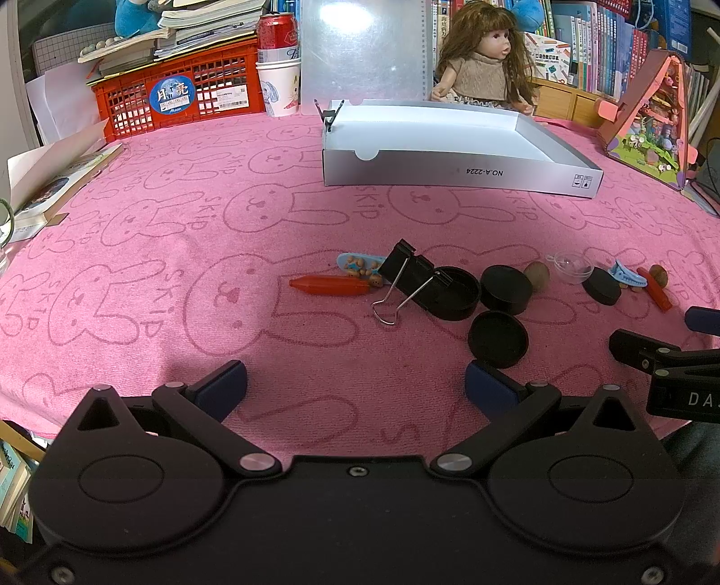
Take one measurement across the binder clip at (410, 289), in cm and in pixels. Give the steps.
Physical size: about 5.2 cm
Opposite edges: (380, 275), (466, 317)
Size in pixels = sqrt((466 - 380)^2 + (317 - 275)^2) = 96 px
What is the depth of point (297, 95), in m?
0.488
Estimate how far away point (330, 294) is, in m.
0.189
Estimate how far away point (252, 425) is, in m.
0.135
